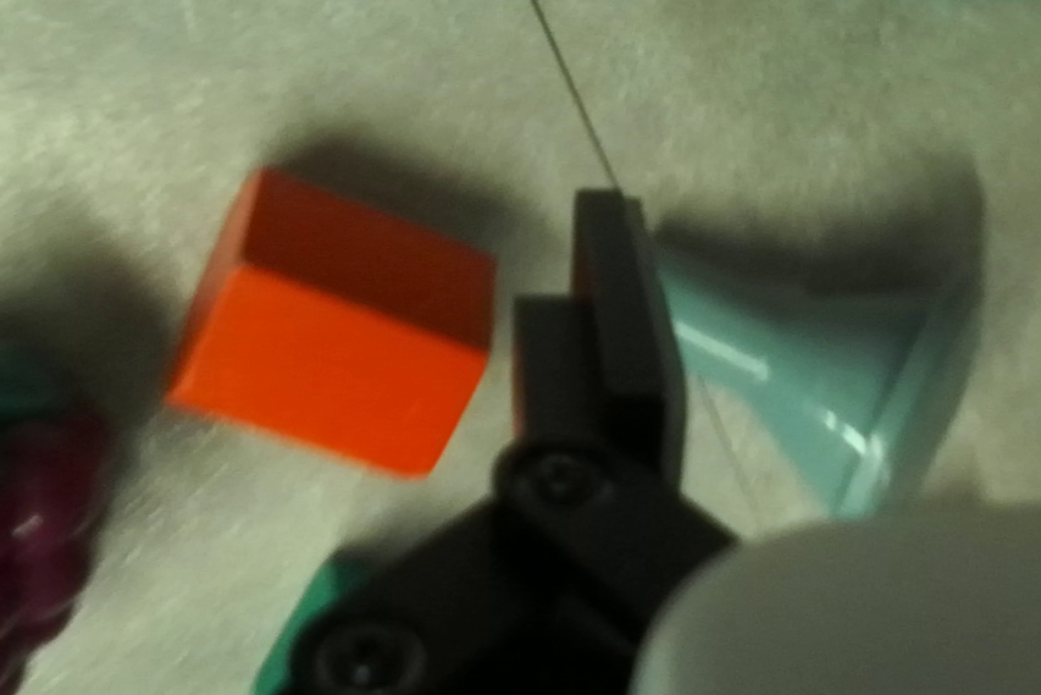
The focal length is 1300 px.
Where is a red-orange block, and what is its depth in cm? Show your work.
Location: (336, 346)
Opposite edges: (299, 441), (384, 213)
Span in pixels = √((384 − 299)² + (441 − 213)²) = 243 px
Real span ≈ 3.7 cm
Distance = focal length × real span ÷ span in pixels = 1300 × 3.7 ÷ 243 = 19.8 cm
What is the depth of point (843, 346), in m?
0.21
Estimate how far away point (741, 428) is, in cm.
24.4
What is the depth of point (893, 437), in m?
0.20
